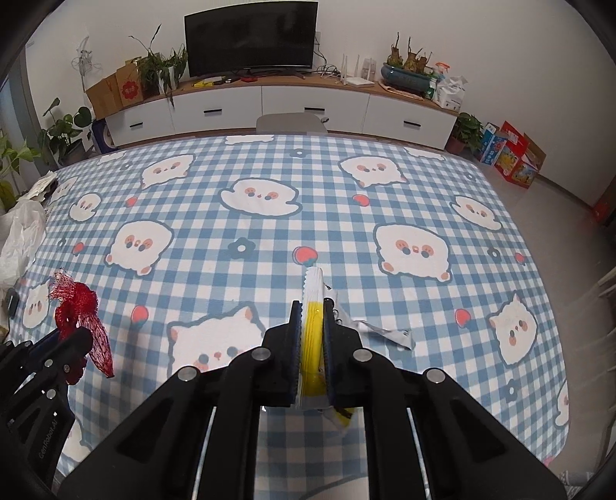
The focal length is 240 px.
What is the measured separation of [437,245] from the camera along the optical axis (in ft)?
0.889

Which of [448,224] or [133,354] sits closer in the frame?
[133,354]

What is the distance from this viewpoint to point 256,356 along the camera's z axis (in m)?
0.068

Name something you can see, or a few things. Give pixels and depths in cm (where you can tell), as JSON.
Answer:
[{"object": "yellow packet", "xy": [313, 331], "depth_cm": 9.2}, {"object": "white cabinet", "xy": [308, 104], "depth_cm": 108.5}, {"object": "TV", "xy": [250, 39]}]

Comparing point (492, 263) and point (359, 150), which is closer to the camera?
point (492, 263)

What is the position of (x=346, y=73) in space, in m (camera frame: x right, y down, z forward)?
(0.186, -1.028, 1.091)

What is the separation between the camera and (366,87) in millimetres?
1030

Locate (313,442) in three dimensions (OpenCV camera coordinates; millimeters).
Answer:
(0, 153, 143)

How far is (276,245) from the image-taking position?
252 millimetres

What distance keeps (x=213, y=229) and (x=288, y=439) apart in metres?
0.230

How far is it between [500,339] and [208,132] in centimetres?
151.7

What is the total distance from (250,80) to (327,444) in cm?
139.7

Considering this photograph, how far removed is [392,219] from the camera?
0.947ft

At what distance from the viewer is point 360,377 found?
0.064 metres

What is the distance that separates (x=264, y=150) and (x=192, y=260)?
0.223 metres

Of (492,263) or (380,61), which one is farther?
(380,61)

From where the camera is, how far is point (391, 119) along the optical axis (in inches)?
45.01

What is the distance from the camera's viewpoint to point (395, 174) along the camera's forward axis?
0.350m
